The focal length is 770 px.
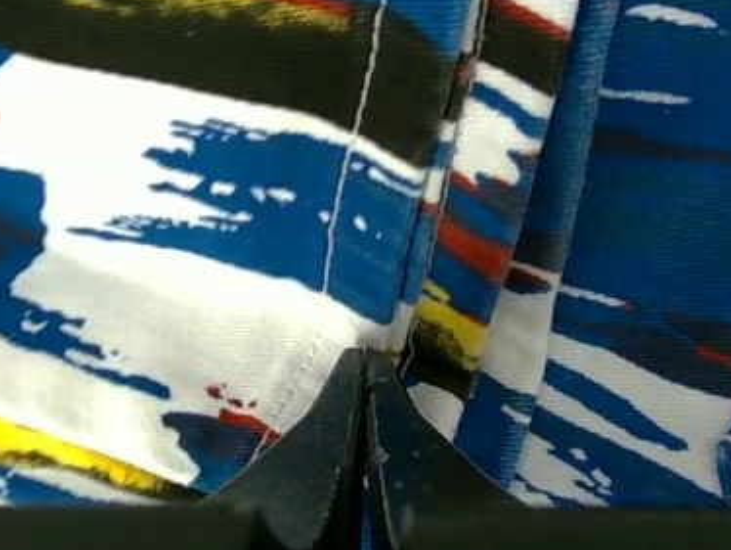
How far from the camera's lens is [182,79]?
0.471 ft

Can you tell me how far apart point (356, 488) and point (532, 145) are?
7.1 centimetres

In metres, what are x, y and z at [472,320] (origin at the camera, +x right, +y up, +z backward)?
(0.020, -0.009, -0.146)

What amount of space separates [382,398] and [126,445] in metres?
0.083

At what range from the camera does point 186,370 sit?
6.47 inches

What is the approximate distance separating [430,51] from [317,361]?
65mm

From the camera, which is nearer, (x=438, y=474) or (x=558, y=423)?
(x=438, y=474)

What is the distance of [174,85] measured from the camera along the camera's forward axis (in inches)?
5.67

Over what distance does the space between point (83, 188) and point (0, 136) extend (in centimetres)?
2.0

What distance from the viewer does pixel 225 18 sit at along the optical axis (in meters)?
0.138

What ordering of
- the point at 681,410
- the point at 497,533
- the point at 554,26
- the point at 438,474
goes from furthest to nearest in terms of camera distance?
1. the point at 681,410
2. the point at 554,26
3. the point at 438,474
4. the point at 497,533

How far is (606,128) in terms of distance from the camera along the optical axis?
0.131 m

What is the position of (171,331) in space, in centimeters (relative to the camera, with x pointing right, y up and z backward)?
(-4.1, -1.2, -16.3)

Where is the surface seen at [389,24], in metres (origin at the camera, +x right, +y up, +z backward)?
(0.004, 0.043, -0.130)

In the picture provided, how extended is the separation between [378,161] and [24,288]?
86 mm

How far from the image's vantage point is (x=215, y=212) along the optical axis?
0.152m

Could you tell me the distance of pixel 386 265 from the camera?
0.473 ft

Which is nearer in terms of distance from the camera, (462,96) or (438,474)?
(438,474)

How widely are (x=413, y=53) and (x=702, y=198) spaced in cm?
5.6

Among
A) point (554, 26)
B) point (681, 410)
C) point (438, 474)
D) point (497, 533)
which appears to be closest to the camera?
point (497, 533)

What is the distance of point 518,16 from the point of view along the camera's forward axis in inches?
4.88

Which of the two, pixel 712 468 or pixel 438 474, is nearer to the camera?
pixel 438 474

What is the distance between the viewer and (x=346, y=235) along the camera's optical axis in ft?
0.482
